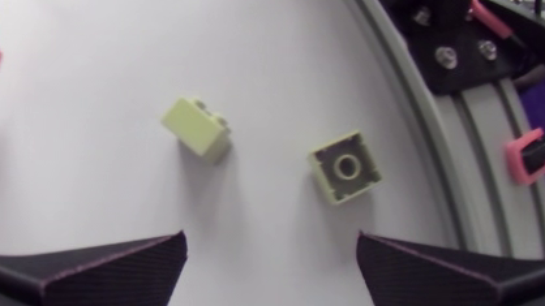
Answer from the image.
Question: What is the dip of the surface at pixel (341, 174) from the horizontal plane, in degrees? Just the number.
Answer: 6

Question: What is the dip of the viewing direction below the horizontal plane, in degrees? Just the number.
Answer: 78

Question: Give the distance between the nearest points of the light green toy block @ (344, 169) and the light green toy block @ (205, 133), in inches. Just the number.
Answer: 1.7

